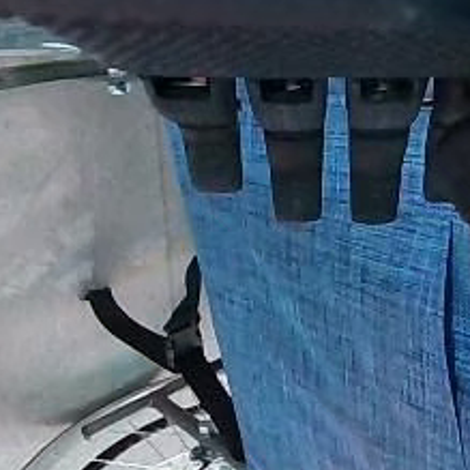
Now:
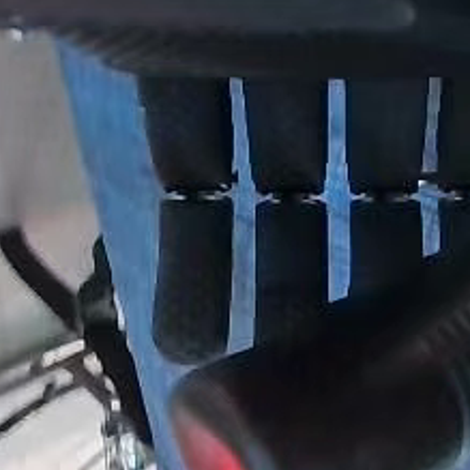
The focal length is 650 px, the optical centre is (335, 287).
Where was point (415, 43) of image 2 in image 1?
on the gripper
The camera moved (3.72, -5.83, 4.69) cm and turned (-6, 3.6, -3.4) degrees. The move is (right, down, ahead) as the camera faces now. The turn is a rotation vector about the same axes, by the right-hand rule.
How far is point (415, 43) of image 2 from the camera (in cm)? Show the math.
In image 1: it moves with the camera, so can't triangulate
Depth by eye ≈ 7.2 cm
